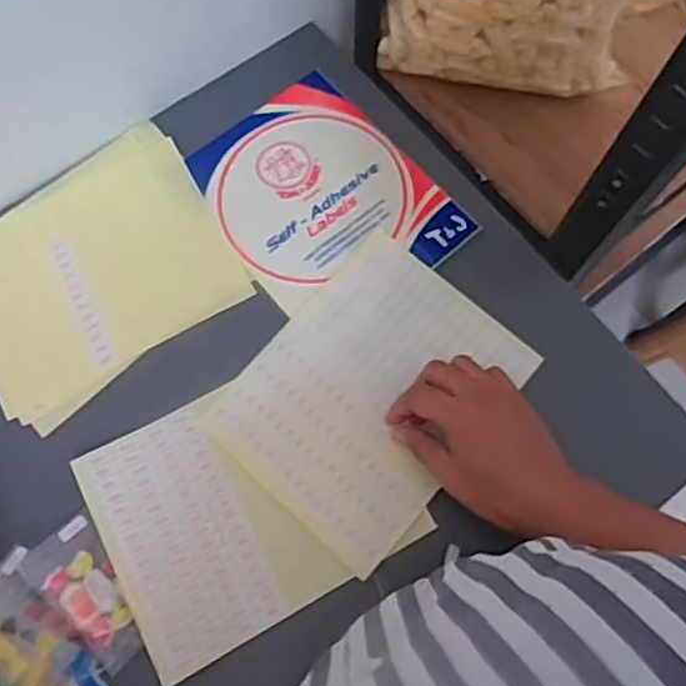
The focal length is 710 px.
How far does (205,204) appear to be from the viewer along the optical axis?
570 mm

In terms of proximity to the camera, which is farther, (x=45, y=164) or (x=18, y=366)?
(x=45, y=164)

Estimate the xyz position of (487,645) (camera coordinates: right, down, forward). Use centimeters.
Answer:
(5.4, 11.2, 27.5)

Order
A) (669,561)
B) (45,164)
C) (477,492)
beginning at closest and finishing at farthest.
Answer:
(669,561) < (477,492) < (45,164)

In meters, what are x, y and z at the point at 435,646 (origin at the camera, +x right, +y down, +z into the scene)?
(0.036, 0.120, 0.293)

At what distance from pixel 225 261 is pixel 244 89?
16.5cm

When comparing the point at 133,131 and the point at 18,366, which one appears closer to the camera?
the point at 18,366

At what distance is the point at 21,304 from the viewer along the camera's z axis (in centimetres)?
54.3

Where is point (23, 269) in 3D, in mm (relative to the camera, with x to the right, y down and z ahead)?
(-255, -59, 552)

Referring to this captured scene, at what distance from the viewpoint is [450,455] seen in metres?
0.474

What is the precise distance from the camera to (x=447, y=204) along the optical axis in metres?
0.567

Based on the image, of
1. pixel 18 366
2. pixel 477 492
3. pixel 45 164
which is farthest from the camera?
pixel 45 164

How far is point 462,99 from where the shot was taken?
0.633 m

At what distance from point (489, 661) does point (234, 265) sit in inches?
14.31

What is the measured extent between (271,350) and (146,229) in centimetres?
14.7

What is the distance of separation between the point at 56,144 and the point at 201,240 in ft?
0.538

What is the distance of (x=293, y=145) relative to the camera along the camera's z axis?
1.927 ft

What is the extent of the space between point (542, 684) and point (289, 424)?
298mm

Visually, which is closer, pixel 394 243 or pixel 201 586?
pixel 201 586

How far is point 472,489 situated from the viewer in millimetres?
467

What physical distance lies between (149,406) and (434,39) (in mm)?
369

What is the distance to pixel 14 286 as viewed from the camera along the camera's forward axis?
548 millimetres

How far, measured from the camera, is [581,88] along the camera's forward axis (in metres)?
0.615
